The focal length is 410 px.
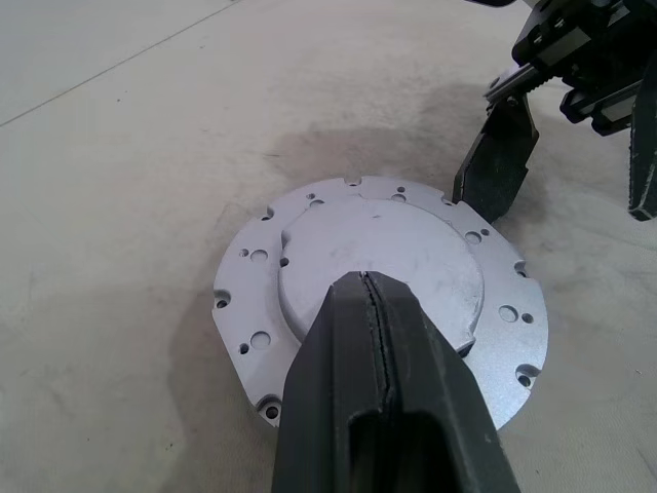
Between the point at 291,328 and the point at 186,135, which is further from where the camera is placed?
the point at 186,135

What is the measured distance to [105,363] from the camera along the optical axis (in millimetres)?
135

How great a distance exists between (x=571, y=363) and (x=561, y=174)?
0.367ft

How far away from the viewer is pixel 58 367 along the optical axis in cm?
13.4

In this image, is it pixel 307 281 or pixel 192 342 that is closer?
pixel 307 281

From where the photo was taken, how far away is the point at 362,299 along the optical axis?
7.5 centimetres

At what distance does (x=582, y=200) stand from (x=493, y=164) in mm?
61

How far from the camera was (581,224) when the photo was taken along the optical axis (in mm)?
185

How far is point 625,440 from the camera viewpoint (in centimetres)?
12.3

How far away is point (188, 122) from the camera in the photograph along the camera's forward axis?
0.229 m

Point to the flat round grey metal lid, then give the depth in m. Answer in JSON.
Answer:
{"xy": [382, 241], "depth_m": 0.125}

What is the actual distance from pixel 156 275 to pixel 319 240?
7.5cm

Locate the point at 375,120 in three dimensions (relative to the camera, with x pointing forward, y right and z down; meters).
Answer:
(0.236, 0.026, -0.076)

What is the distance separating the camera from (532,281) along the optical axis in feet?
0.408

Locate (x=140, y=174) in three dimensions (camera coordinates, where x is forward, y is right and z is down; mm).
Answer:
(199, -94, -38)

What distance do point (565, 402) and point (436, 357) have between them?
0.313 feet

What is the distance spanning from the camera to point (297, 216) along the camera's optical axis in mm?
140
